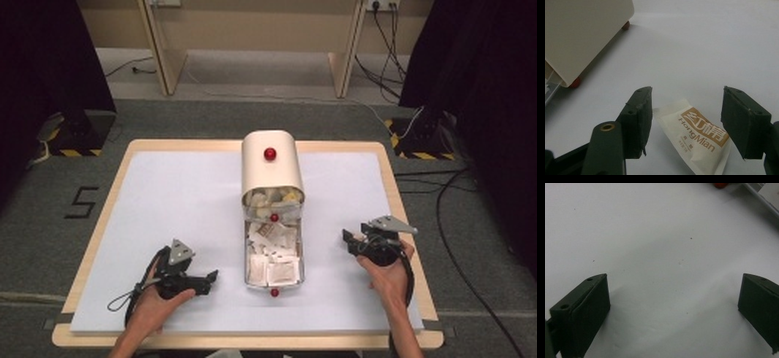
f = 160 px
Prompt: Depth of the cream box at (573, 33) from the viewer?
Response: 15.6cm

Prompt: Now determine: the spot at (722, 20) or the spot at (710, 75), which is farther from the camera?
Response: the spot at (722, 20)

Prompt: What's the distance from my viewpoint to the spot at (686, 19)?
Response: 25.8cm

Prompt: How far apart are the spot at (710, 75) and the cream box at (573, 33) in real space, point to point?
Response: 14.6cm

